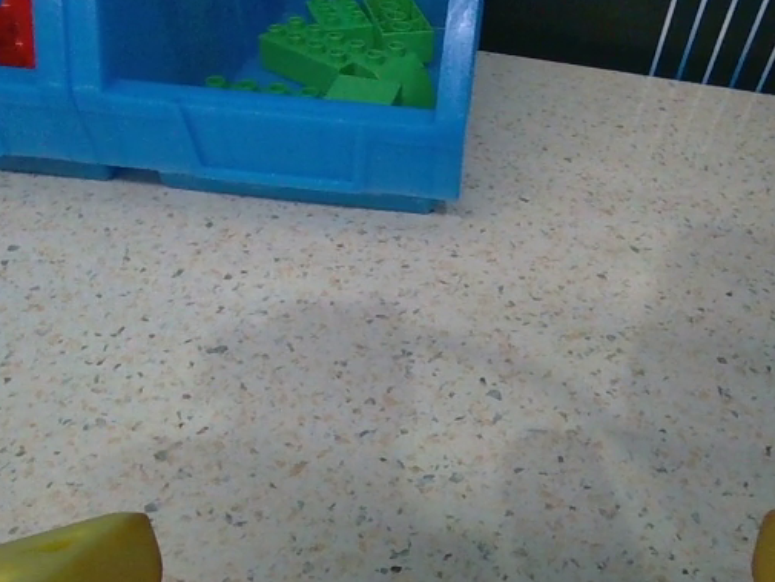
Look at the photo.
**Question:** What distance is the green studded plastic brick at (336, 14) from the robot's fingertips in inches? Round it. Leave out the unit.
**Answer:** 14

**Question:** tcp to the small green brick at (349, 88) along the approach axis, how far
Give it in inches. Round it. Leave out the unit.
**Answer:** 9

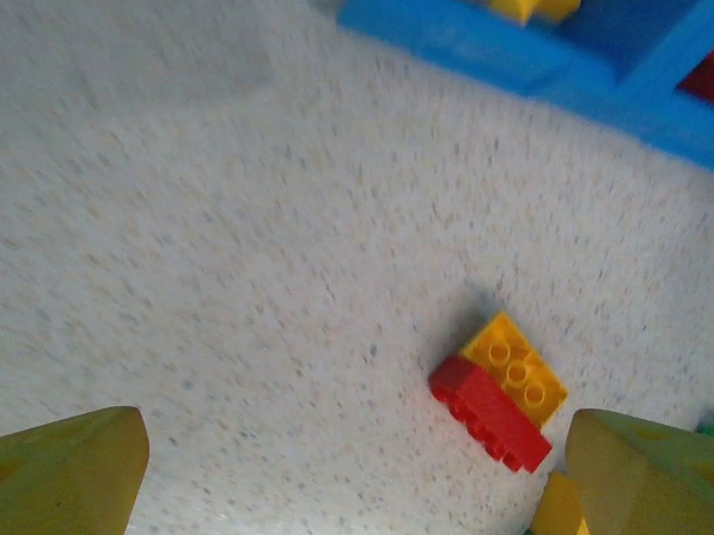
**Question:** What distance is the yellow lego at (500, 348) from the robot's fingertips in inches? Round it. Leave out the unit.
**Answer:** 7

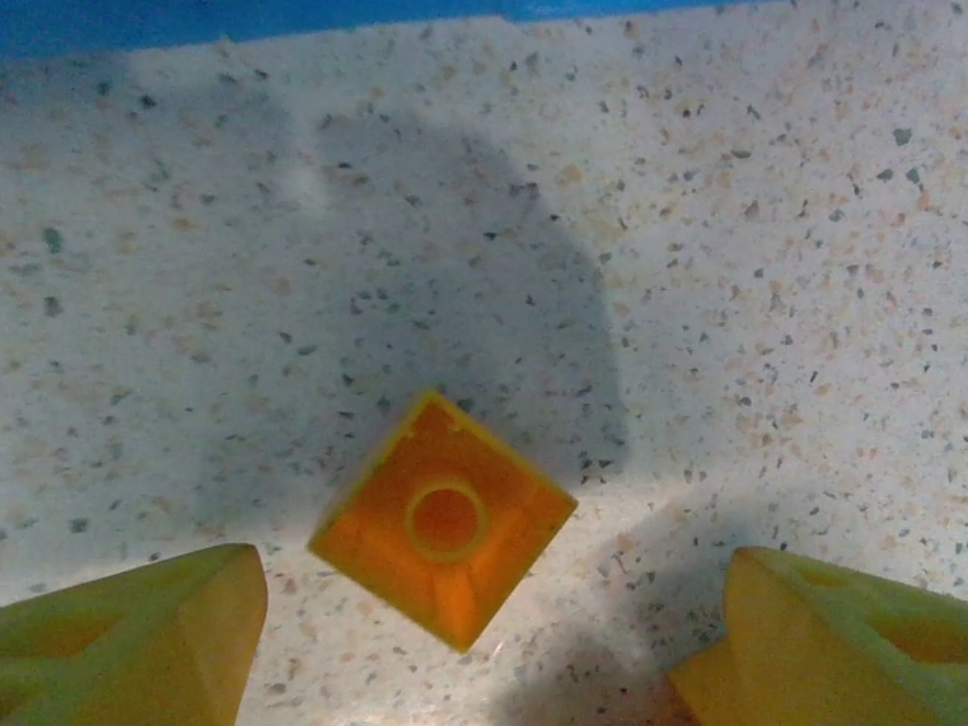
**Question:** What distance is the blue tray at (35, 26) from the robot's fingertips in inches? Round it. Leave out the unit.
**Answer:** 5

